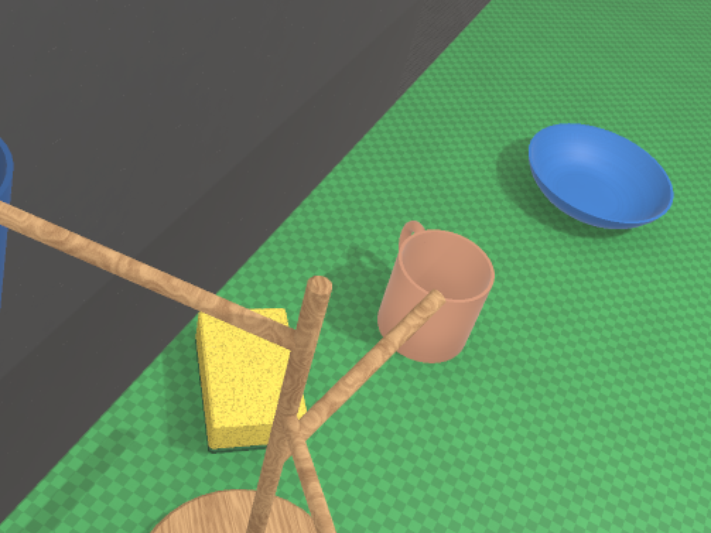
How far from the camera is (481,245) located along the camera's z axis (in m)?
0.895

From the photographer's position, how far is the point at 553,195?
915 mm

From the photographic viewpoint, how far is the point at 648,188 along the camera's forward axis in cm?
98.7

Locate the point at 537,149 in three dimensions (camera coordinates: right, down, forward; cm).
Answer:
(20.7, -13.3, 98.4)

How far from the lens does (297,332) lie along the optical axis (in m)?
0.395

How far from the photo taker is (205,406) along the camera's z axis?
2.223 feet

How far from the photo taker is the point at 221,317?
1.302 ft

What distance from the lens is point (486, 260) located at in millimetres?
758

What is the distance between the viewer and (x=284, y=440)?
454 millimetres

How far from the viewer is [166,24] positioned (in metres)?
0.985
